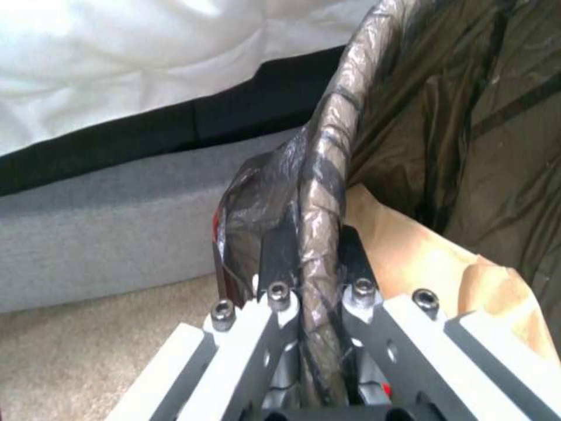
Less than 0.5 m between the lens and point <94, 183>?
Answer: Yep
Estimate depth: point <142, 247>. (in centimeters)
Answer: I'd say 37.1 cm.
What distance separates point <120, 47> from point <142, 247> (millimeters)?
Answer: Roughly 234 mm in a straight line.
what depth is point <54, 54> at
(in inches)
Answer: Looks like 6.7 in.
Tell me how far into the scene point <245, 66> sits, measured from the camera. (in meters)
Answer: I'd estimate 0.244 m.
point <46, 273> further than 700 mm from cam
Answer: Nope
